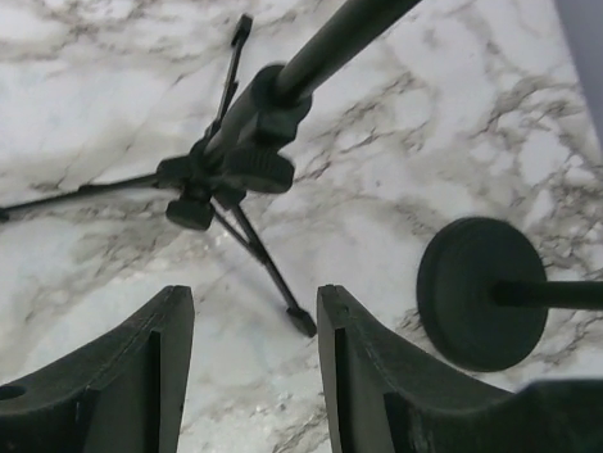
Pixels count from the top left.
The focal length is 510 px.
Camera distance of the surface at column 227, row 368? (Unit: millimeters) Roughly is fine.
290

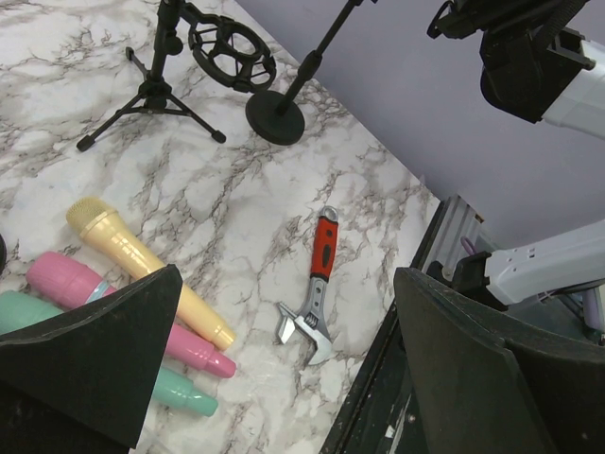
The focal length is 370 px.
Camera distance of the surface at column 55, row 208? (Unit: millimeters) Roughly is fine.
424

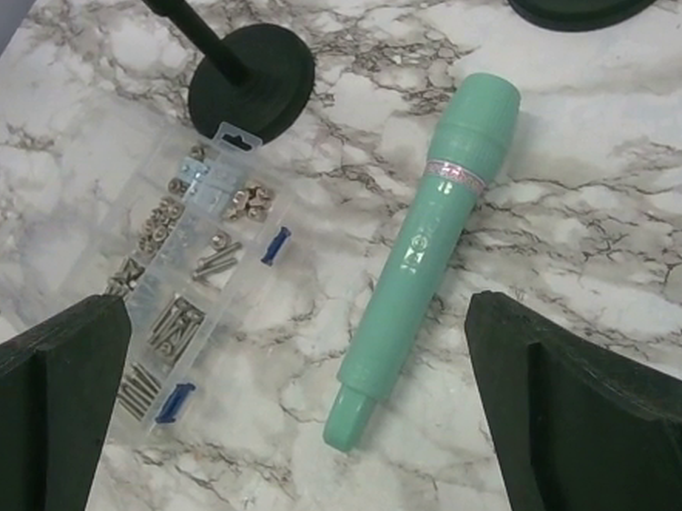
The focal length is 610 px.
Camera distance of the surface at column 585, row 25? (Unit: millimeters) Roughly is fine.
381

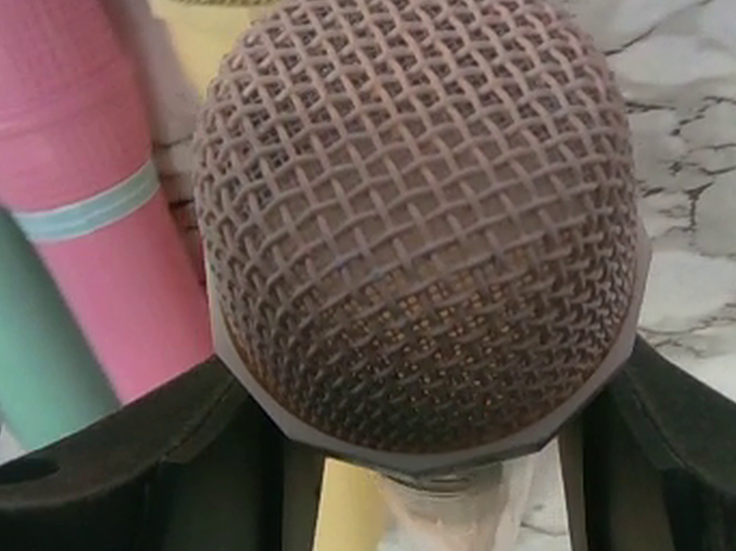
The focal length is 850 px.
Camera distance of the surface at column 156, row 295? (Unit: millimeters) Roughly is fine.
236

